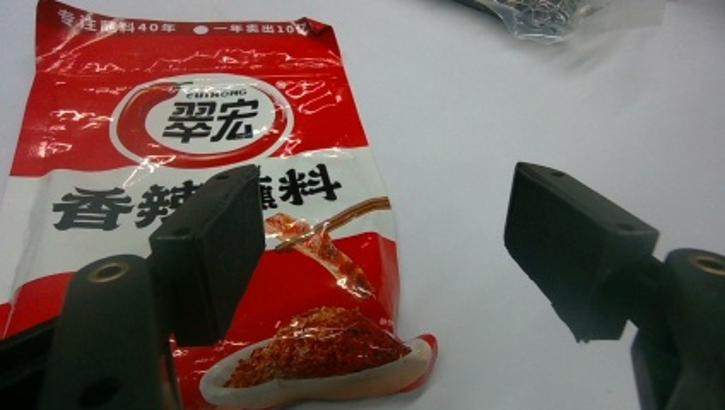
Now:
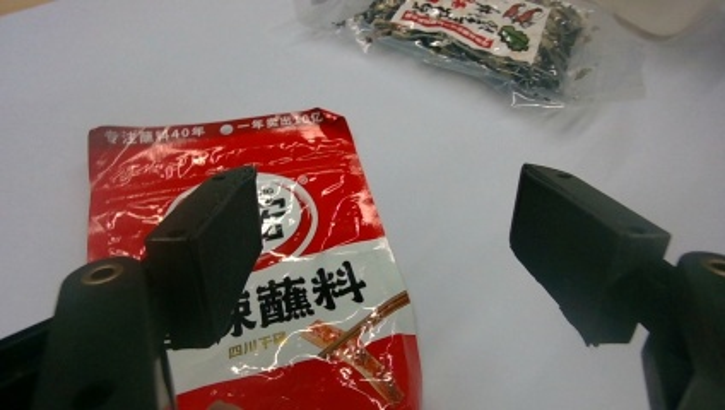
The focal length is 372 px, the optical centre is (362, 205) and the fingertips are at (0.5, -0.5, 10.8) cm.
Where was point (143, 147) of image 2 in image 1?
[104, 35]
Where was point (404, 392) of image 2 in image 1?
[375, 287]
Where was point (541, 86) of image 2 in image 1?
[547, 17]
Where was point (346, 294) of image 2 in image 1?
[317, 193]
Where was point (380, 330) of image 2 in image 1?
[353, 227]
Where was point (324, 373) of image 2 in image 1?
[282, 264]
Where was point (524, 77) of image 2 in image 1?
[529, 6]
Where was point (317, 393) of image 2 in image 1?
[274, 285]
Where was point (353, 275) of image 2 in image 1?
[327, 177]
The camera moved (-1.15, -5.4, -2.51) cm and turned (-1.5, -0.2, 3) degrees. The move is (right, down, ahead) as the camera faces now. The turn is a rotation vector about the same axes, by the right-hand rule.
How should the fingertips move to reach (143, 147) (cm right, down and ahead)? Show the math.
Match in image 1: (104, 35)
Lens distortion: small
Corrected for the turn = (104, 35) rotated by (1.5, 0.2, -3) degrees = (94, 37)
Shift in y = 37 − 147 = -110 px
Pixels from centre = 37 − 205 = -168 px
Depth = (focal length × move down − pixels from centre × move ahead) ÷ shift = (372 × (-5.4) − (-168) × (-2.51)) ÷ (-110) = (-2008.8 − 421.68) ÷ (-110) = -2430.48 ÷ (-110) = 22.1 cm
Right of the camera = (x − centre x) × depth ÷ focal length = (143 − 362) × 22.1 ÷ 372 = -13.0 cm
Down from the camera = (y − centre y) × depth ÷ focal length = (147 − 205) × 22.1 ÷ 372 = -3.4 cm
From the fingertips = (right, down, depth) − fingertips = (-13.0, -3.4, 22.1) − (0.5, -0.5, 10.8) = (-13.5, -2.9, 11.3) cm
Would closing now pinch that exact spot? no
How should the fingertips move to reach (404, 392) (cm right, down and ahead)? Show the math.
Match in image 1: (375, 287)
Lens distortion: small
Corrected for the turn = (375, 287) rotated by (1.5, 0.2, -3) degrees = (380, 276)
Shift in y = 276 − 392 = -116 px
Pixels from centre = 276 − 205 = 71 px
Depth = (focal length × move down − pixels from centre × move ahead) ÷ shift = (372 × (-5.4) − 71 × (-2.51)) ÷ (-116) = (-2008.8 − (-178.21)) ÷ (-116) = -1830.59 ÷ (-116) = 15.8 cm
Right of the camera = (x − centre x) × depth ÷ focal length = (404 − 362) × 15.8 ÷ 372 = 1.8 cm
Down from the camera = (y − centre y) × depth ÷ focal length = (392 − 205) × 15.8 ÷ 372 = 7.9 cm
From the fingertips = (right, down, depth) − fingertips = (1.8, 7.9, 15.8) − (0.5, -0.5, 10.8) = (1.3, 8.4, 5.0) cm
Would closing now pinch that exact spot? no
